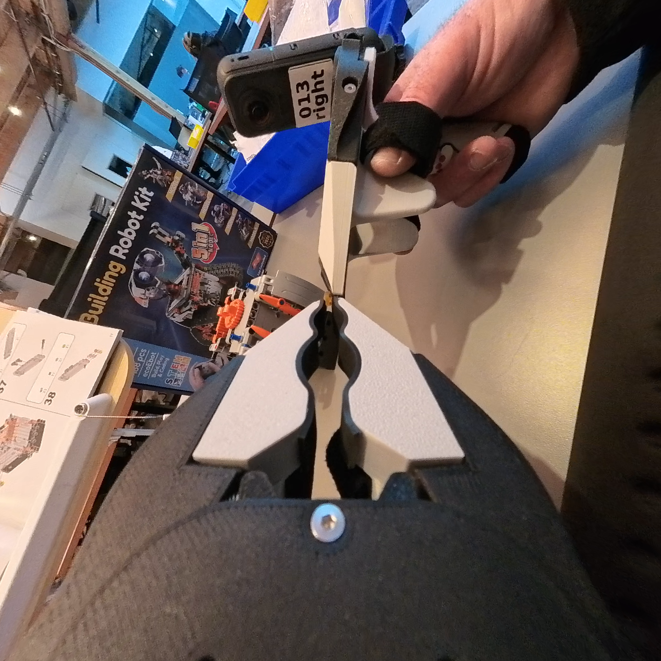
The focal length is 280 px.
I need to know which of point (x=251, y=178) and point (x=18, y=604) is farther from the camera. Answer: It would be point (x=251, y=178).
At what distance from the camera does point (x=528, y=213) appear? (in m) Answer: Around 0.191 m.
Distance between point (x=18, y=604) and point (x=251, y=178) please
(in m) Answer: Around 0.534 m, point to point.
How far is point (x=126, y=447) located from point (x=15, y=325)? (in m) Answer: Around 2.131 m, point to point.
What is the distance between the camera and point (x=640, y=512)? (in m) Answer: Somewhere near 0.104 m.
Which has more distance from the camera: point (x=15, y=325) or point (x=126, y=447)? Answer: Point (x=126, y=447) is deeper.
